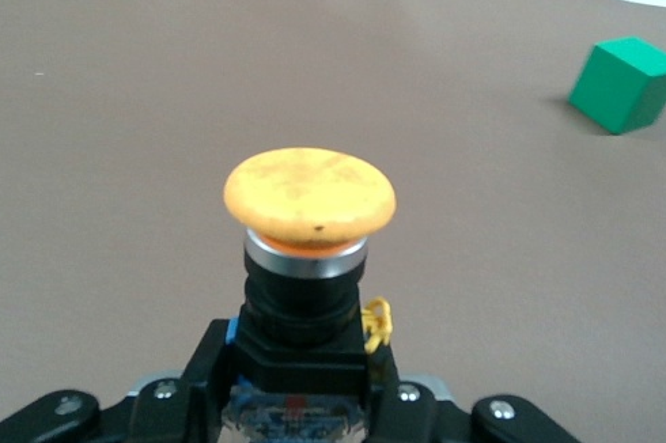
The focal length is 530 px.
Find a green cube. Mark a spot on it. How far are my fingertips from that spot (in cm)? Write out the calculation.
Where the fingertips would meet: pixel (297, 378), depth ≈ 16.4 cm
Green cube: pixel (627, 84), depth ≈ 36.2 cm
Forward = object depth - fingertip depth = 36.2 - 16.4 = 19.8 cm
Right of the fingertips ≈ 21.6 cm
Down from the fingertips ≈ -12.8 cm
Distance = sqrt(forward^2 + right^2 + down^2) = sqrt(19.8^2 + 21.6^2 + (-12.8)^2) = 32.0 cm
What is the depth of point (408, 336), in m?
0.230
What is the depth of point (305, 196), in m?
0.112
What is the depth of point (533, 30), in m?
0.517
